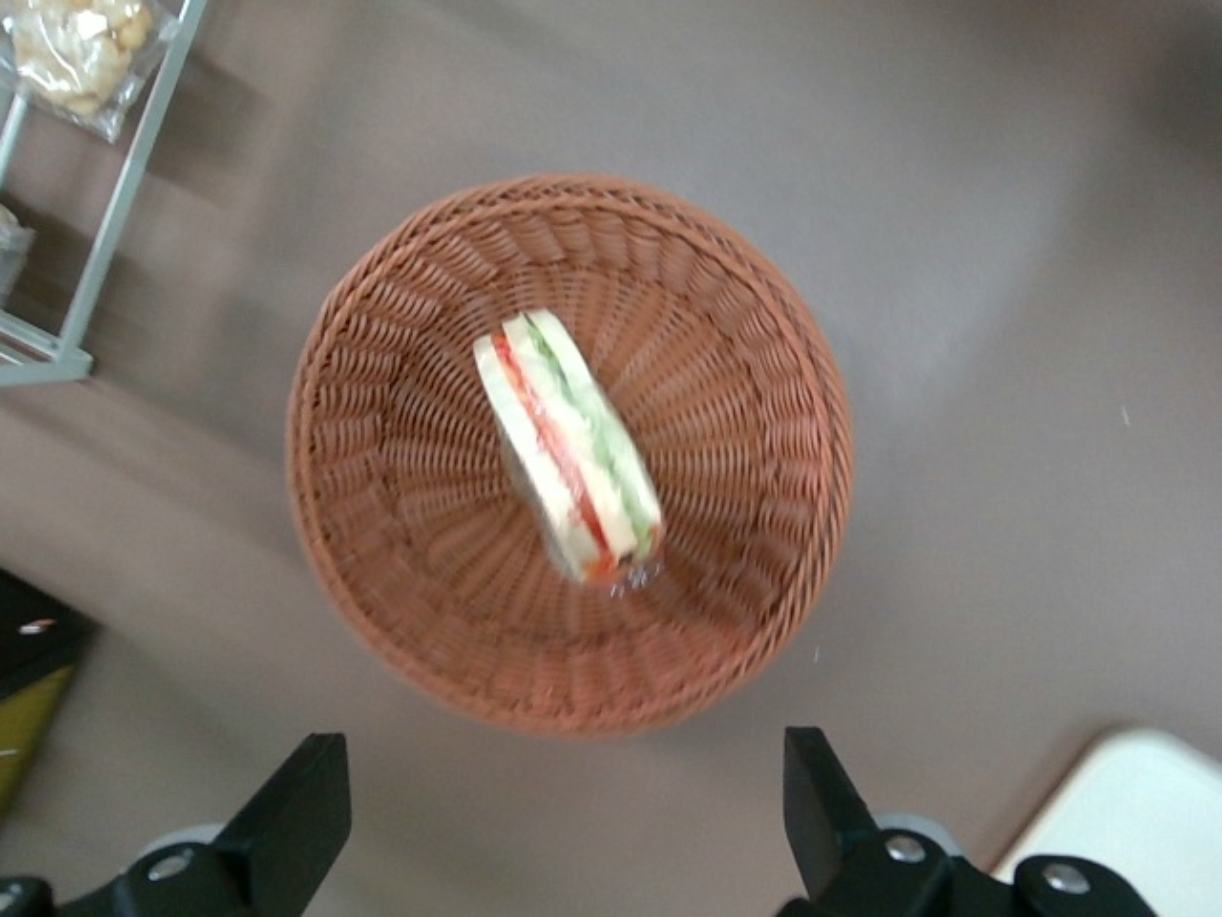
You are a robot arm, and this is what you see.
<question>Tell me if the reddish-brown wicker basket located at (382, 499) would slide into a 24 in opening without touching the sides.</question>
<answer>yes</answer>
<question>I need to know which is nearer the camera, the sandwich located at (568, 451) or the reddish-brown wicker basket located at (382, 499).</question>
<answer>the sandwich</answer>
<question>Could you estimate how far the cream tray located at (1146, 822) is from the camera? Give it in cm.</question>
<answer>45.7 cm</answer>
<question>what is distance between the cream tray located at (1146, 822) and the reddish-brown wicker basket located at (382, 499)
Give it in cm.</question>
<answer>50.8 cm</answer>
